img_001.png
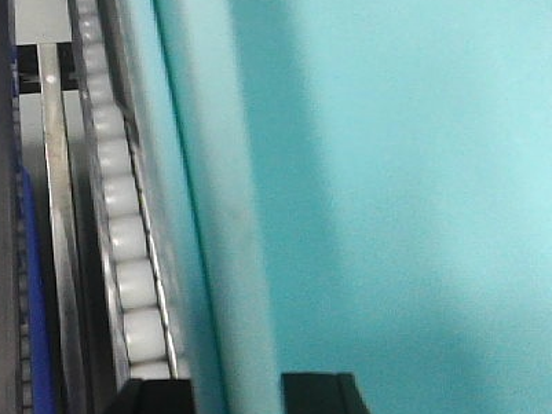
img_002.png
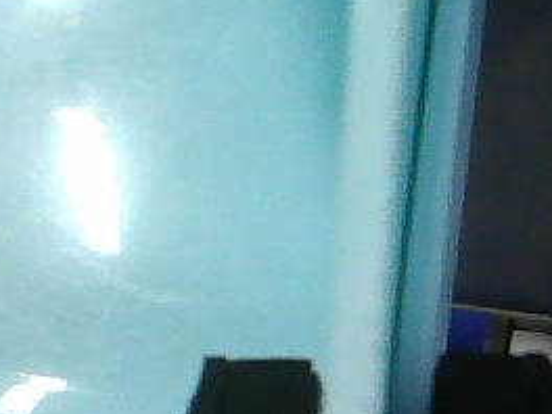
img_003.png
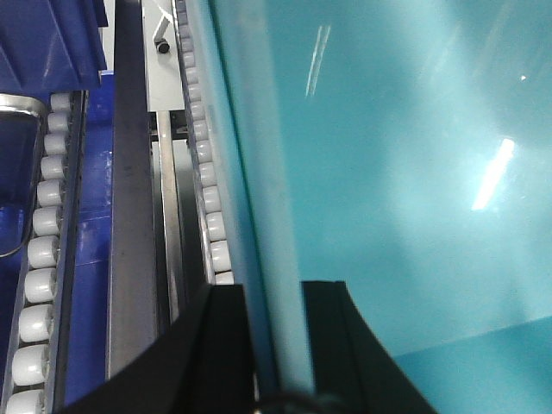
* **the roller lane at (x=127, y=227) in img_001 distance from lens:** 0.426 m.
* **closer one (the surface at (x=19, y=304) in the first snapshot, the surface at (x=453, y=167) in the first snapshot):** The surface at (x=453, y=167) in the first snapshot.
